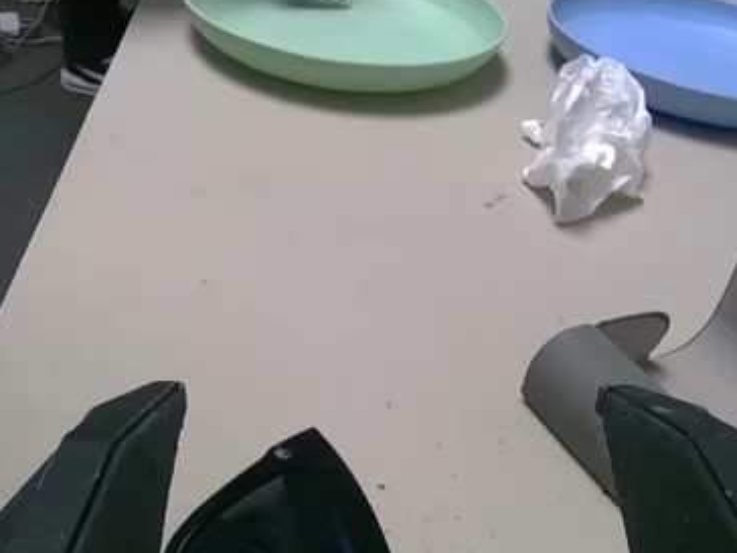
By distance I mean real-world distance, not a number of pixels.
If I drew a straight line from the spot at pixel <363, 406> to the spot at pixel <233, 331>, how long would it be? 5.0 cm
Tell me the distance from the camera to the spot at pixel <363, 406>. 24.0 cm
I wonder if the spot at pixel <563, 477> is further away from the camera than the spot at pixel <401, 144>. no
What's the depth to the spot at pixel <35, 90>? 180.7 cm
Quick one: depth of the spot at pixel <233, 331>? 25.7 cm
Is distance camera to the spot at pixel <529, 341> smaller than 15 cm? no
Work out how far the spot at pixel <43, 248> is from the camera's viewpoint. 27.3 cm
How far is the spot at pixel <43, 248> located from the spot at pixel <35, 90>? 171.6 cm
